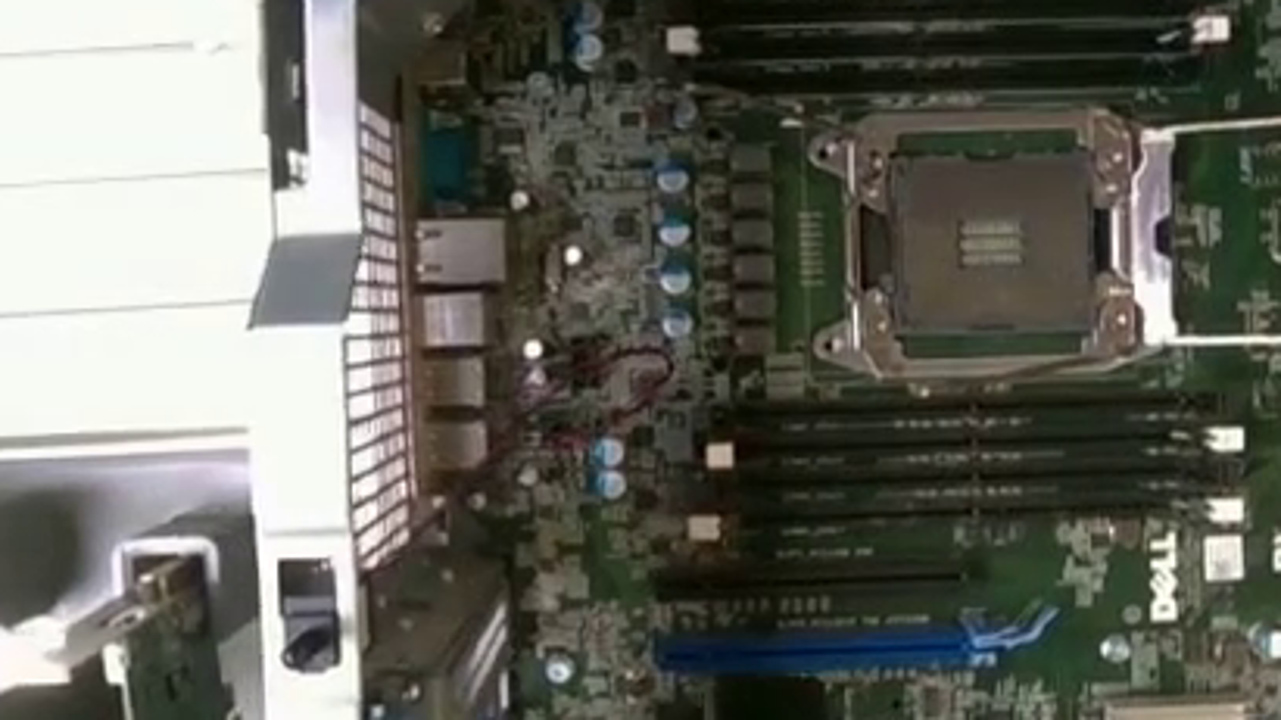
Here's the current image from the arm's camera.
The motherboard at (964, 341) would end up on which side, left or right, if the picture were turned through 360°?
A. right
B. left
=> A.
Is more or less of the processor chip at (992, 232) found on the photo's right half than on its left half?
A. less
B. more
=> B.
